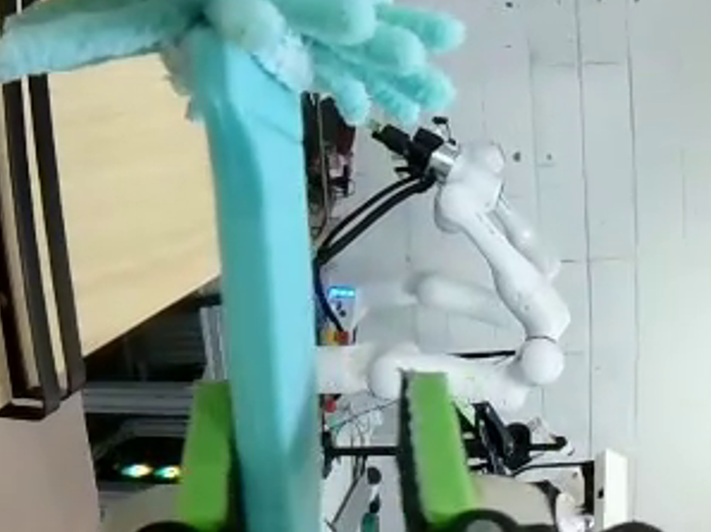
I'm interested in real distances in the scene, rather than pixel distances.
(1) Distance, point (674, 428) to point (337, 22)? Tell me briefly.
Solution: Point (674, 428) and point (337, 22) are 12.0 feet apart.
(2) Which of point (700, 509) and point (337, 22) is at the greater distance from the camera? Answer in a sentence.
Solution: Between point (700, 509) and point (337, 22), the object deeper in the scene is point (700, 509).
(3) I'd like the distance from the camera to point (41, 368). Tell me briefly.
Solution: Point (41, 368) sits 0.9 feet from the camera.
(4) How far into the scene is point (674, 428), counting from the camera? Answer in a sentence.
Solution: Relative to the camera, point (674, 428) sits at a depth of 11.3 feet.
(5) How far is point (578, 141) from where the picture was taken? Tell me briefly.
Solution: The picture puts point (578, 141) at a depth of 10.8 feet.
(6) need distance point (657, 234) to point (700, 509)
Answer in a sentence.
Solution: The actual distance between point (657, 234) and point (700, 509) is close to 4.1 feet.
